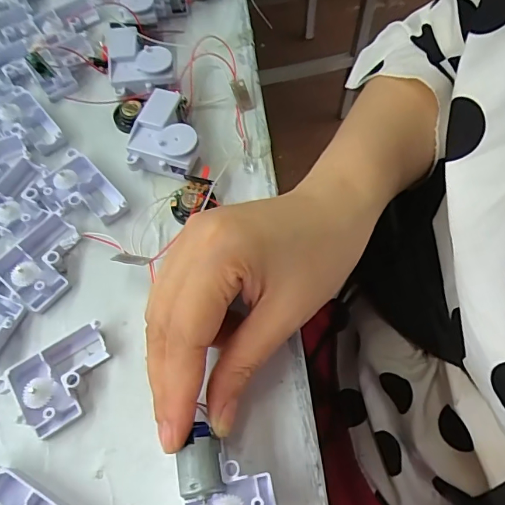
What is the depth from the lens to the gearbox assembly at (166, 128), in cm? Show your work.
Edge pixels: (163, 89), (164, 175)
Physical size parallel to the image plane ≈ 5.1 cm
Size in pixels = sqrt((164 - 163)^2 + (175 - 89)^2) = 86 px
Focal length ≈ 450 px
Depth = focal length * physical size / size in pixels = 450 * 5.1 / 86 = 26.7 cm
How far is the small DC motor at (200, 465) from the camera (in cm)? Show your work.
Edge pixels: (196, 421), (204, 498)
Physical size parallel to the image plane ≈ 3.1 cm
Size in pixels = sqrt((204 - 196)^2 + (498 - 421)^2) = 77 px
Depth = focal length * physical size / size in pixels = 450 * 3.1 / 77 = 18.1 cm
